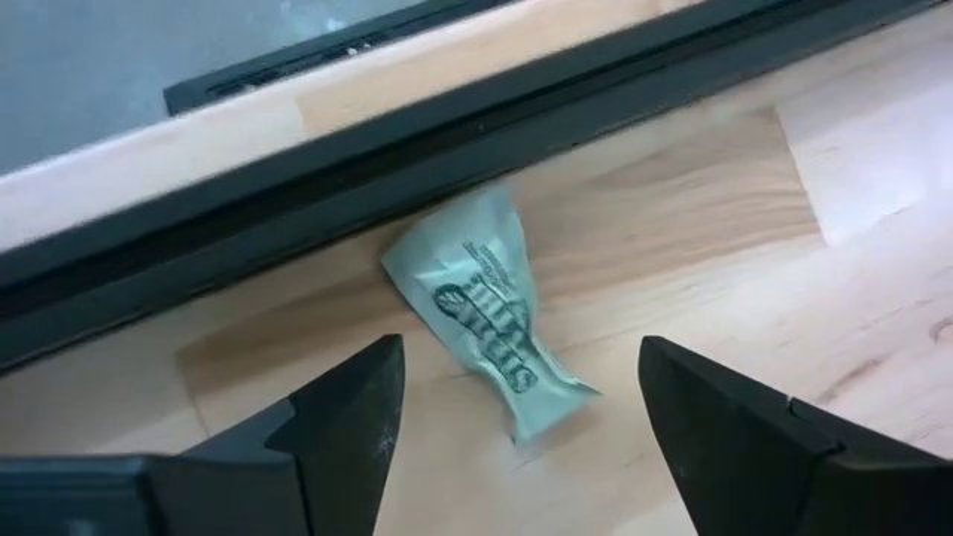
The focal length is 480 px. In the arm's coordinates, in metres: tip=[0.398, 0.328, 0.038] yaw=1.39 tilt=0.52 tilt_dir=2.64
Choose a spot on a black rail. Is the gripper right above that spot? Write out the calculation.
Black rail: at (373, 149)
Spot straight below the gripper: (509, 355)
Error right in the image ≈ -0.036 m
Error up in the image ≈ 0.045 m
Image right, in the arm's axes = (cos(yaw), sin(yaw)) = (cos(1.39), sin(1.39)) = (0.180, 0.984)
Image up, in the arm's axes = (-sin(yaw), cos(yaw)) = (-0.984, 0.180)
Move = error right × image right + error up × image up = -0.036 × (0.180, 0.984) + 0.045 × (-0.984, 0.180) = (-0.051, -0.027) m
Goal = tip + move = (0.398, 0.328) + (-0.051, -0.027) = (0.347, 0.301) m
Distance to move = √((-0.051)² + (-0.027)²) = 0.058 m
Lined up (within 0.02 m)? 0.058 ≥ 0.02, so no
